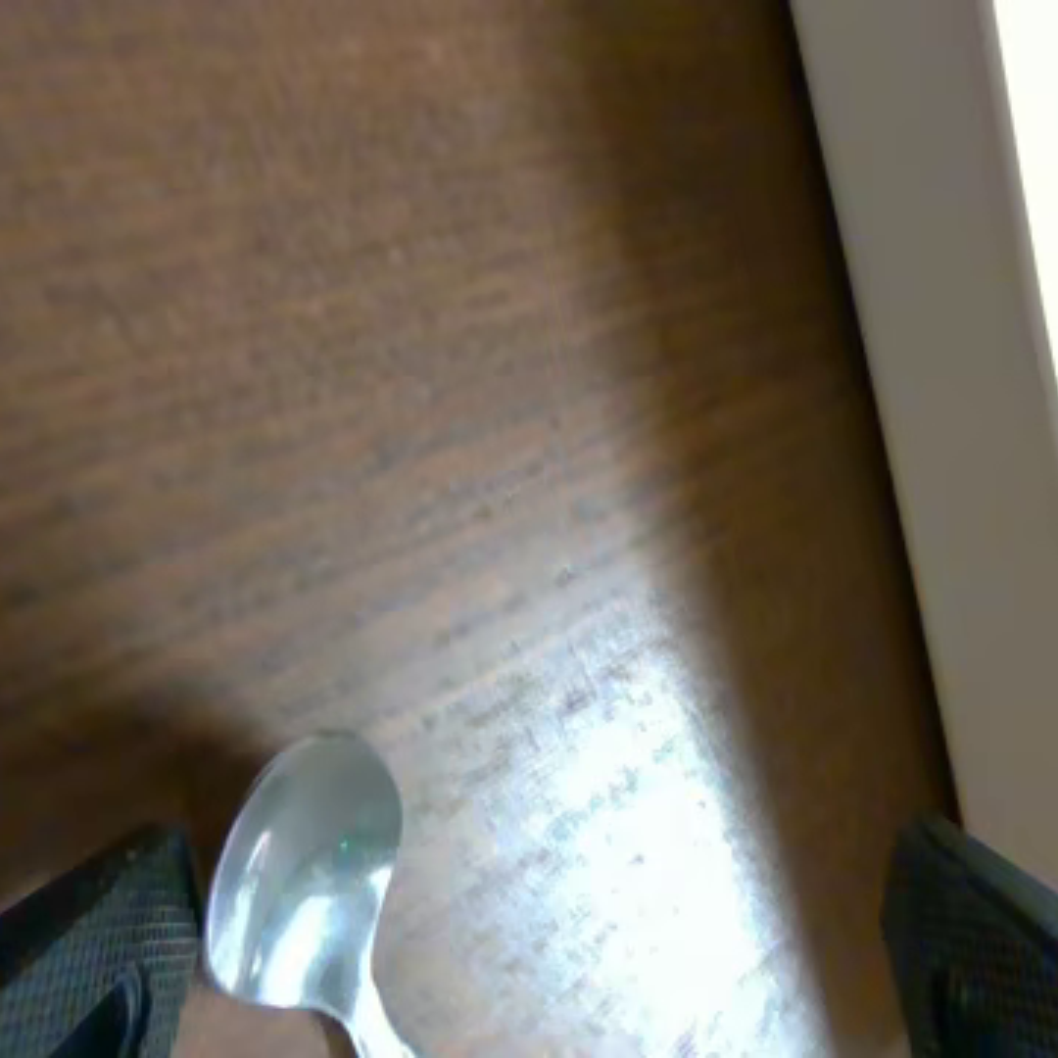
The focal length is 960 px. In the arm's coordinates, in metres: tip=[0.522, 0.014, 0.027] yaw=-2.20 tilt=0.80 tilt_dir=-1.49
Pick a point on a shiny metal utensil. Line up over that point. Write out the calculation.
Shiny metal utensil: pixel (312, 847)
Spot straight below the gripper: (382, 804)
Gap right in the image ≈ -0.010 m
Gap up in the image ≈ -0.003 m
Image right, in the arm's axes = (cos(yaw), sin(yaw)) = (cos(-2.20), sin(-2.20)) = (-0.589, -0.808)
Image up, in the arm's axes = (-sin(yaw), cos(yaw)) = (0.808, -0.589)
Move = gap right * image right + gap up * image up = -0.010 * (-0.589, -0.808) + (-0.003) * (0.808, -0.589) = (0.003, 0.010) m
Goal = tip + move = (0.522, 0.014) + (0.003, 0.010) = (0.525, 0.024) m
Distance to move = sqrt(0.003^2 + 0.010^2) = 0.010 m
Lined up before the move (within 0.02 m)? 0.010 < 0.02, so yes
